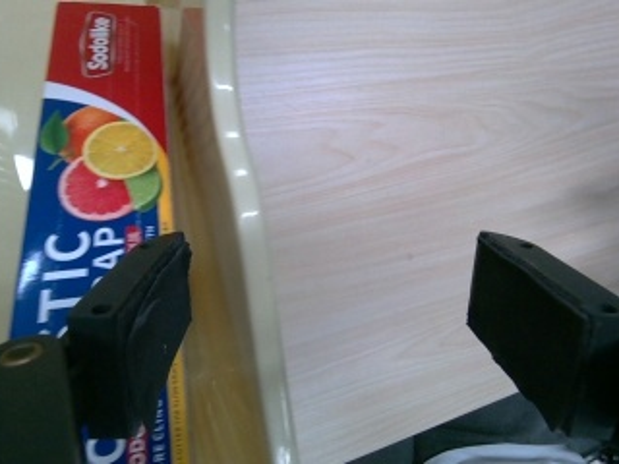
What distance is the box @ (x=95, y=165) from the camera at? (Unit: cm) Answer in a sentence.
Answer:
The depth is 16.0 cm.
Tell me if pixel (x=118, y=22) is beyond 30 cm from the camera. True or false?
Answer:
false
How far away does pixel (x=436, y=414) sit from the point where this was shot? (Unit: cm) Tell me briefly.
Answer:
Estimated at 36.4 cm.
depth from camera for pixel (x=600, y=350)
(Unit: cm) Tell me briefly.
Answer:
Around 6.9 cm.
